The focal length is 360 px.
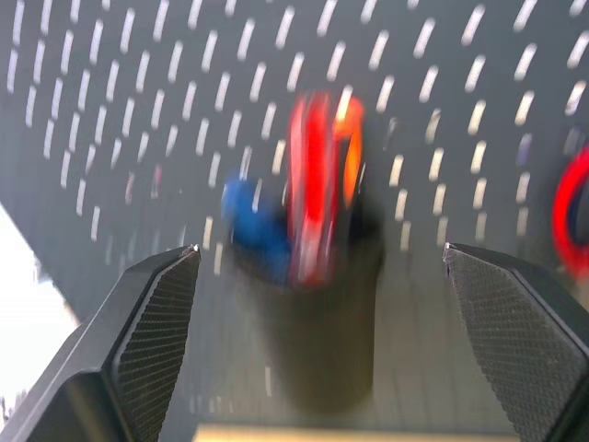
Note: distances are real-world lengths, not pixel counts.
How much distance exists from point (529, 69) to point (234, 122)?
0.14m

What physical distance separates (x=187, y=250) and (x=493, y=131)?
5.64 inches

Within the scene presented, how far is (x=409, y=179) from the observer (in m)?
0.17

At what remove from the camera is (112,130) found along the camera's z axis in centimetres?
20.5

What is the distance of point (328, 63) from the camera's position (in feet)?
0.55

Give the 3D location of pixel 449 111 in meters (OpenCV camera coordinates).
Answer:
(0.070, -0.050, 0.163)

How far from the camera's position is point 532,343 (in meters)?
0.07

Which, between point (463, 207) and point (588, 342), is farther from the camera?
point (463, 207)

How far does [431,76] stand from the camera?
15.9cm

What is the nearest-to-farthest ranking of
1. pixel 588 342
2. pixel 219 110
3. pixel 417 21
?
pixel 588 342 < pixel 417 21 < pixel 219 110

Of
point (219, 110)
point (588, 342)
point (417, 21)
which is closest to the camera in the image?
point (588, 342)

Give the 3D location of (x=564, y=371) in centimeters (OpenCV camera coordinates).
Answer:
(4.6, 2.6, 6.2)

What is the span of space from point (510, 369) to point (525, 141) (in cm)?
12.2

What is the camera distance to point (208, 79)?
18.3 centimetres

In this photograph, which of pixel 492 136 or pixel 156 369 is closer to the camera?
pixel 156 369

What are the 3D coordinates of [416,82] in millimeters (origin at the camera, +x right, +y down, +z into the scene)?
(54, -62, 161)

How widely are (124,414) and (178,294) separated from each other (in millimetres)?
29

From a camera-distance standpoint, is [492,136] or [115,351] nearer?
[115,351]

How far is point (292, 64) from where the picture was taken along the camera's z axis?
17.1cm

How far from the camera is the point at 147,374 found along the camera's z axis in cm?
6.8

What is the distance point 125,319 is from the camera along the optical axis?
0.07m
